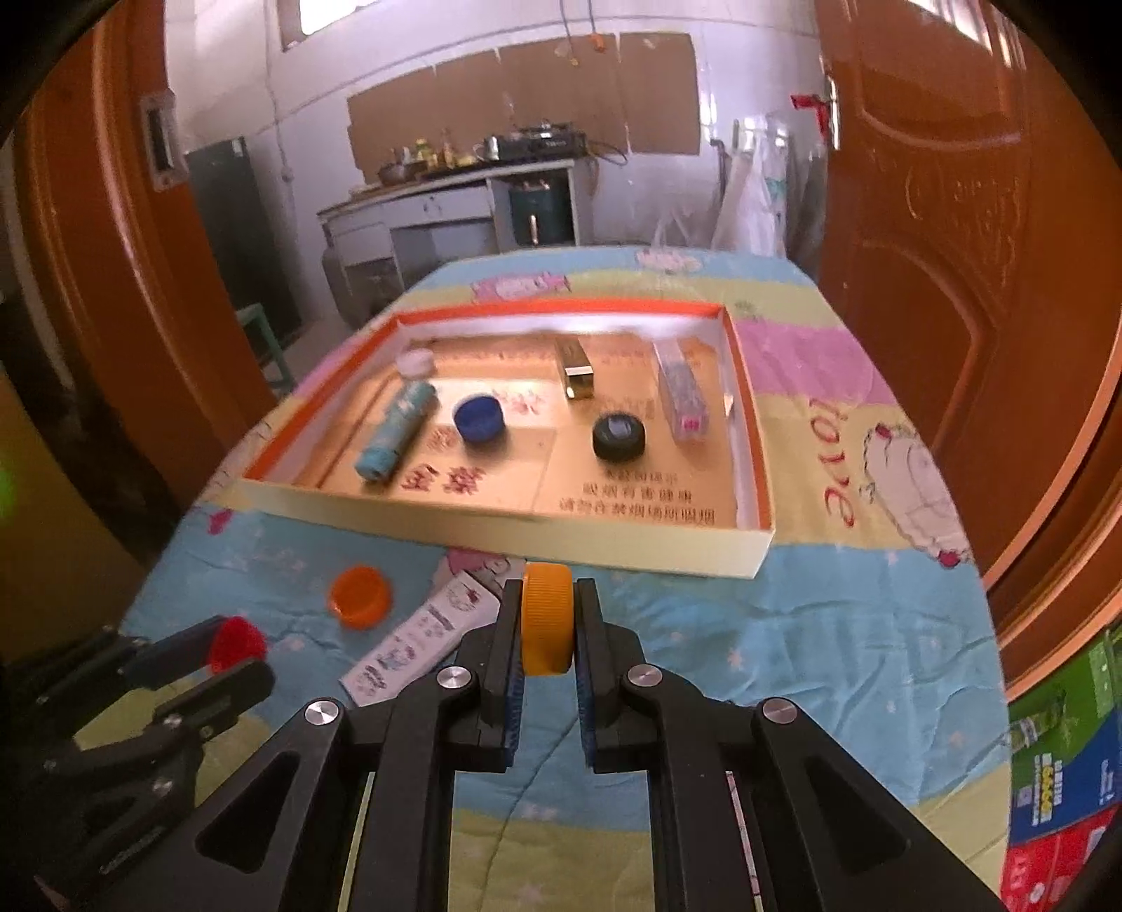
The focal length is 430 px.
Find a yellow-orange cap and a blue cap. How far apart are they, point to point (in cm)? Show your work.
Yellow-orange cap: at (547, 584), depth ≈ 10.4 cm
Blue cap: at (477, 416), depth ≈ 25.9 cm
Offset in the image plane ≈ 7.8 cm
Depth offset = 25.9 - 10.4 = 15.5 cm
Straight-line distance = √(offset in the image plane² + depth offset²) = √(7.8² + 15.5²) = 17.4 cm
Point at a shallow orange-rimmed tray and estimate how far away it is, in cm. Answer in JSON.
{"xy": [687, 508], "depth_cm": 20.8}
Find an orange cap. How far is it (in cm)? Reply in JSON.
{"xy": [360, 596], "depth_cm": 18.7}
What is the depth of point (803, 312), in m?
0.370
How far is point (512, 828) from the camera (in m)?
0.115
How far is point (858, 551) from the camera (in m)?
0.174
